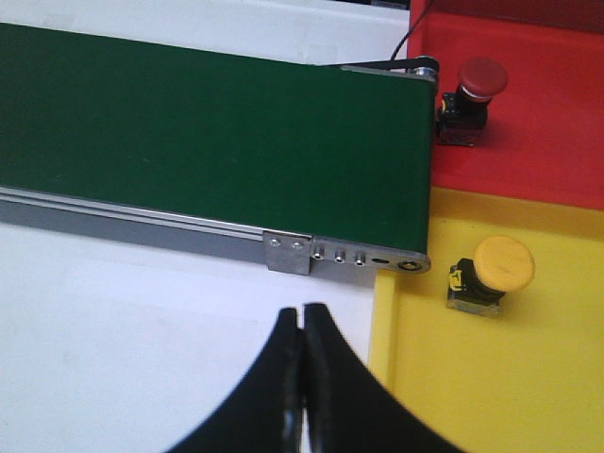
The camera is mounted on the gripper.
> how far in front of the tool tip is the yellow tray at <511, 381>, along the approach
About 17.4 centimeters.
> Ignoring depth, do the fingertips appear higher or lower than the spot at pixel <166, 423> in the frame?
Higher.
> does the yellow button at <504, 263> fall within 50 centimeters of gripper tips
Yes.
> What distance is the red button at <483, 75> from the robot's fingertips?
About 31.6 centimeters.
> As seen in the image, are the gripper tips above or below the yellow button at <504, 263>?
Below.
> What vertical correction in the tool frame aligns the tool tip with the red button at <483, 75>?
Up: 4.5 centimeters.
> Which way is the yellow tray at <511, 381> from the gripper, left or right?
Right.
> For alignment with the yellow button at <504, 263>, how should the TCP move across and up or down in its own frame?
Right: 12.6 centimeters and down: 6.2 centimeters.
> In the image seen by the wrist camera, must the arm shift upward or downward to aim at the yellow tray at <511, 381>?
Down.
